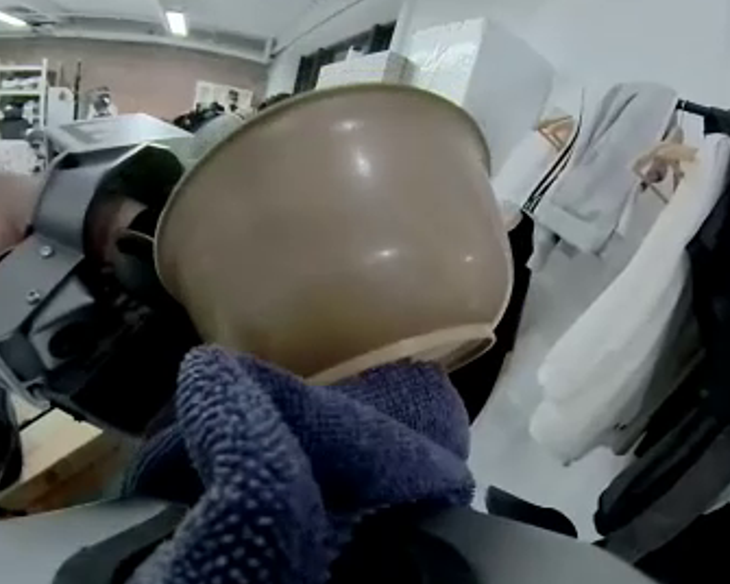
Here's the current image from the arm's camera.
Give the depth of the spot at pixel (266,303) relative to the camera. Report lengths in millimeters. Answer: approximately 82 mm
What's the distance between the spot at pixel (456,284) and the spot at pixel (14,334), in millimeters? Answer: approximately 134 mm
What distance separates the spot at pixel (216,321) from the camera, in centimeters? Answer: approximately 8.9 cm
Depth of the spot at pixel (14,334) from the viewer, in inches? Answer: approximately 2.5 in
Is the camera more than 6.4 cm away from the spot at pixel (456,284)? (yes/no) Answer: yes
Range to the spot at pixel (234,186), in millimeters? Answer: approximately 78 mm
